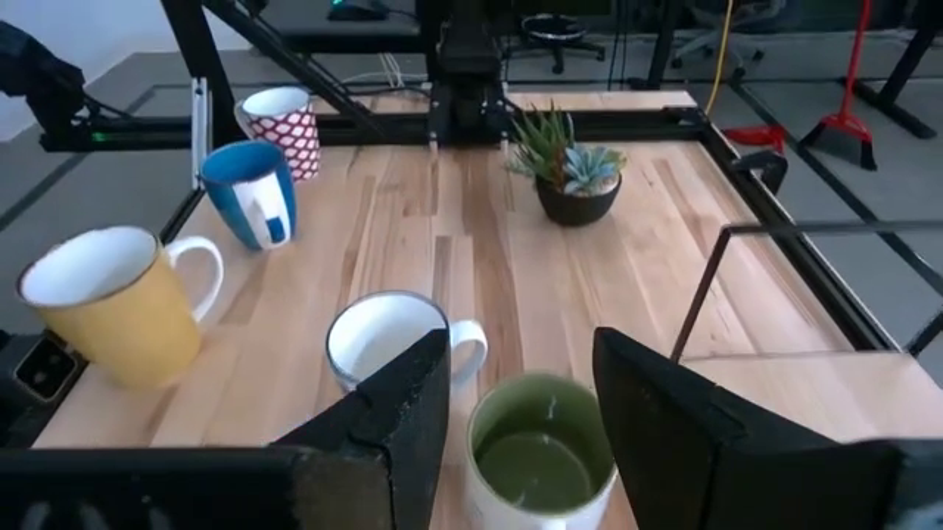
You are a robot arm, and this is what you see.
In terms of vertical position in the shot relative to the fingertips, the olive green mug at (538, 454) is further down.
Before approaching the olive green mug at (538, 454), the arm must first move 1.4 in right and 8.3 in down.
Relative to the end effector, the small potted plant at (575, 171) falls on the right.
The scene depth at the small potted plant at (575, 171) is 20.6 in.
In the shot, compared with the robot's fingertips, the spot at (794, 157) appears higher.
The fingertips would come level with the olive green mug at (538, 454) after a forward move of 7.9 in.
